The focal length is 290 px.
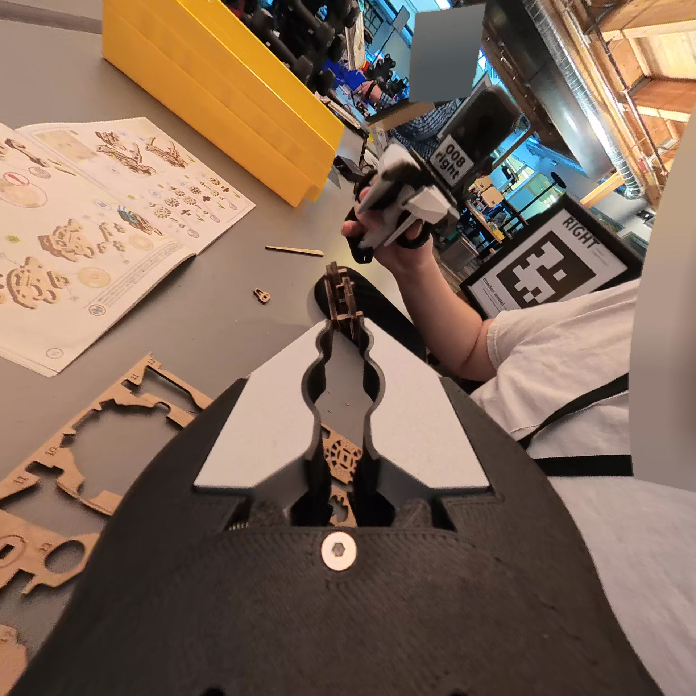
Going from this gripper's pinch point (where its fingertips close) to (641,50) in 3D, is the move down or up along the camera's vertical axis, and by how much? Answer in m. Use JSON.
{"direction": "up", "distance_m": 4.103}

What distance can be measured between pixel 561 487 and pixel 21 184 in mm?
451

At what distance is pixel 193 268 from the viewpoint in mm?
254

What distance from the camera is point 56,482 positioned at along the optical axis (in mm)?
130

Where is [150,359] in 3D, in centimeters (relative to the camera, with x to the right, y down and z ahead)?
(-12.2, 0.7, 18.1)

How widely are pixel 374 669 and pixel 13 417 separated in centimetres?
18.5

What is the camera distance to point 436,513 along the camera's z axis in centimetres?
6.2

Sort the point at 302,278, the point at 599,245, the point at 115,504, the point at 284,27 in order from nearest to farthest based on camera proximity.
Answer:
the point at 115,504 → the point at 302,278 → the point at 599,245 → the point at 284,27

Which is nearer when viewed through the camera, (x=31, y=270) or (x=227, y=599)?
(x=227, y=599)

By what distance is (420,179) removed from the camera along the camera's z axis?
0.886ft

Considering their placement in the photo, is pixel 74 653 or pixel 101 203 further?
pixel 101 203

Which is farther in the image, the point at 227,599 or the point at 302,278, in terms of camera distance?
the point at 302,278

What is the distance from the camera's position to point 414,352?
386 mm

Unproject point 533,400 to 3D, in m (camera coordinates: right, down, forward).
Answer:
(0.195, 0.055, 0.307)

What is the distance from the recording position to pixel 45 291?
0.166 m

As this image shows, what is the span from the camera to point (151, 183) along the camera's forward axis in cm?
27.5

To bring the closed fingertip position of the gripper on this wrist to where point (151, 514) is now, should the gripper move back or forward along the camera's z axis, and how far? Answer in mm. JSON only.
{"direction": "back", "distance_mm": 93}

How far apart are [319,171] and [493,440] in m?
0.432

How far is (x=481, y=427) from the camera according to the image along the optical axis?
0.255 feet

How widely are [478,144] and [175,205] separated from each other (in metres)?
0.298

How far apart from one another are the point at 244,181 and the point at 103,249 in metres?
0.259

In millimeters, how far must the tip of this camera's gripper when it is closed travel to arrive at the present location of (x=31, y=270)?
182

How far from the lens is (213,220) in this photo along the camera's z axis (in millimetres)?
304

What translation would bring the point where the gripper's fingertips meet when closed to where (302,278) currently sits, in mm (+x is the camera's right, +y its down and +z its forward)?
(-55, -70, 204)

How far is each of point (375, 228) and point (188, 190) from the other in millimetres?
202

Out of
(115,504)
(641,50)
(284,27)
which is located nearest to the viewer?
(115,504)

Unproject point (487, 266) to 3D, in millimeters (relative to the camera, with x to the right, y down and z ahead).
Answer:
(381, -224, 801)
